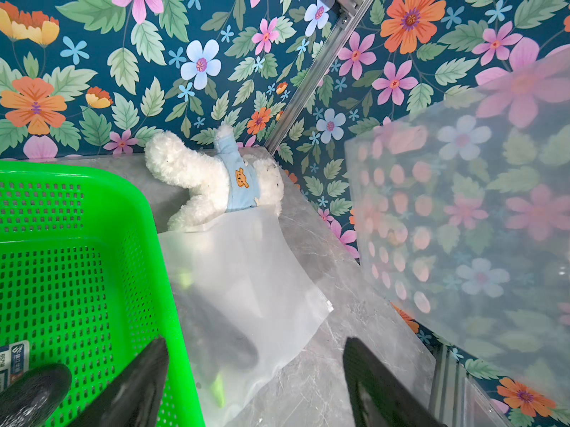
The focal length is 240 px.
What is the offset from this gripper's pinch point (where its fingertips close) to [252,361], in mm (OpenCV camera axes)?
(-37, 141, 232)

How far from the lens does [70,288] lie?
0.875ft

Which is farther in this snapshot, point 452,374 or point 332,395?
point 452,374

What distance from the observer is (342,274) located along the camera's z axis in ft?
2.000

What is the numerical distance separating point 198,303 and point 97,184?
19.8 cm

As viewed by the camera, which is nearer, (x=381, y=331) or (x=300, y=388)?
(x=300, y=388)

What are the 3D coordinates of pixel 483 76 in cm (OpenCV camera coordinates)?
(38.6, -25.2, 51.6)

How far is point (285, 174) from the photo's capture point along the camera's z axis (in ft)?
2.458

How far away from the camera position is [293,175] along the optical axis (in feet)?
2.672

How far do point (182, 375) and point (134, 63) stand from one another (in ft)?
1.393

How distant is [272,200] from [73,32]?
395 millimetres

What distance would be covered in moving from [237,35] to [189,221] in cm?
35.4

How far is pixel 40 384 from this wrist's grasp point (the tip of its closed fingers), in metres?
0.243

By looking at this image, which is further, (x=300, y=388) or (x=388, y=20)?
(x=388, y=20)

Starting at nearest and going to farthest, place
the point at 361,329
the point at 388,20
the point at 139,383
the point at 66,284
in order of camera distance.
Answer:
the point at 139,383
the point at 66,284
the point at 361,329
the point at 388,20

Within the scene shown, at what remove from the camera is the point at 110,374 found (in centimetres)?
24.7

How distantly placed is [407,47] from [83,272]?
2.432 ft

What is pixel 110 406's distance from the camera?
5.8 centimetres

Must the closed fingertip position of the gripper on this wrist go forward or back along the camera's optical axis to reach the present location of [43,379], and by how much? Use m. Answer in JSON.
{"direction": "forward", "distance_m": 0.096}

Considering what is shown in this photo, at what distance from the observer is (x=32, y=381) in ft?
0.606

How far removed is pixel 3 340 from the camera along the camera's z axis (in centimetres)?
21.1

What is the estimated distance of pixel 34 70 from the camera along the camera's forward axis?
0.283 m

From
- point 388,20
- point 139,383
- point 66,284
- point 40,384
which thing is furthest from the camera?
point 388,20

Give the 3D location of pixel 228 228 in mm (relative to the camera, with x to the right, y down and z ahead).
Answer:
(-97, 23, 391)

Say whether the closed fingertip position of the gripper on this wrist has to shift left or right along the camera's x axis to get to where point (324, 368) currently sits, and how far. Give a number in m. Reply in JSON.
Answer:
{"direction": "right", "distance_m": 0.074}

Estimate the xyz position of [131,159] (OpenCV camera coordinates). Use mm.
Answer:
(-304, -100, 441)

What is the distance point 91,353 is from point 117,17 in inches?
16.11
